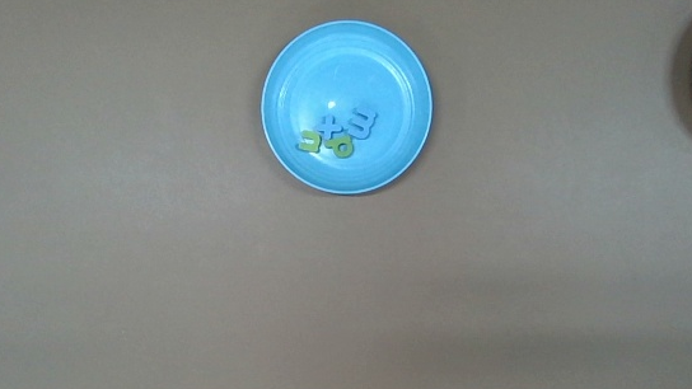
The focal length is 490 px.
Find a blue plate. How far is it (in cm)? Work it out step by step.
Pixel: (346, 107)
Edges: (286, 46), (407, 167)
Apparent size = √((407 − 286)² + (167 − 46)²) = 171 px
True size ≈ 19.9 cm
Distance from the camera = focal length × true size ÷ apparent size = 490 × 19.9 ÷ 171 = 57.0 cm
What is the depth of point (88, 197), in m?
0.614
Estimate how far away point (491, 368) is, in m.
0.627
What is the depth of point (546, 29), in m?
0.589
